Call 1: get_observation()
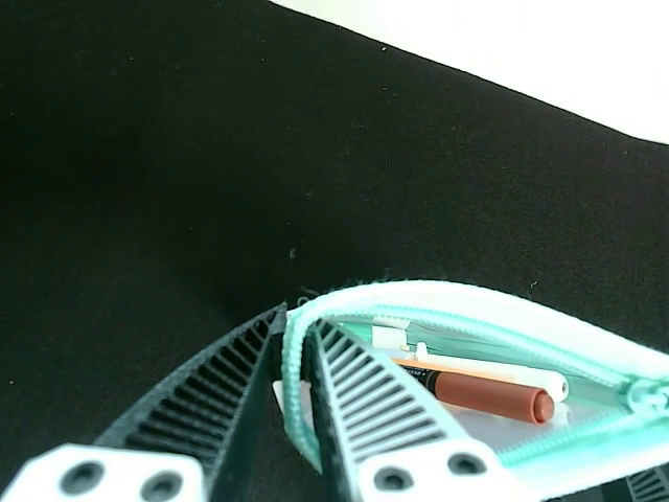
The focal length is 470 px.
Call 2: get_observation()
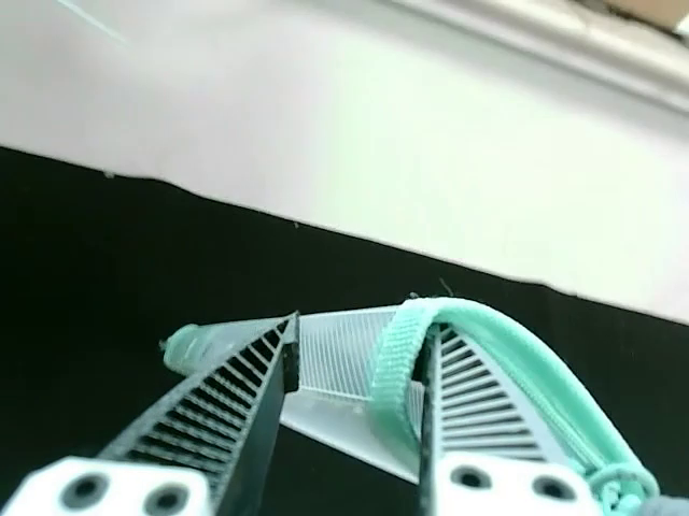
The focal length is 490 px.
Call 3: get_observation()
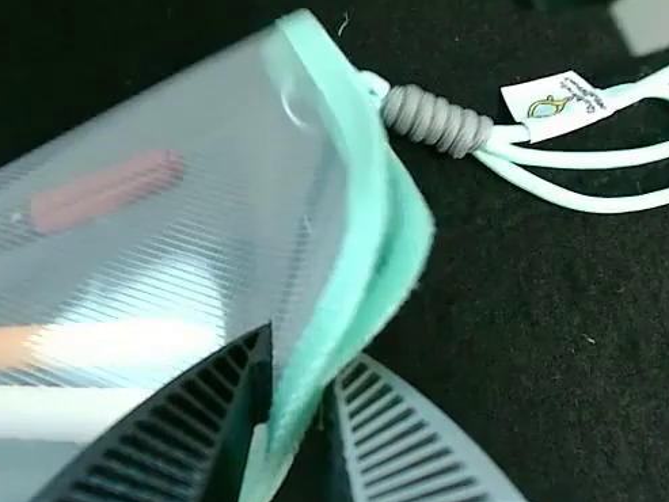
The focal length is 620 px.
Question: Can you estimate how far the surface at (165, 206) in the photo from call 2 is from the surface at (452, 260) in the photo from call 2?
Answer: Approximately 0.282 m.

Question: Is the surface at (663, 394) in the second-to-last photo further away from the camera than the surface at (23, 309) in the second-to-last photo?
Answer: Yep.

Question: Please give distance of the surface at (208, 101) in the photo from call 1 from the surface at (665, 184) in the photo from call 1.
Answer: Approximately 0.340 m.

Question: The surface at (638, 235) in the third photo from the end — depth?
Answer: Approximately 0.347 m.

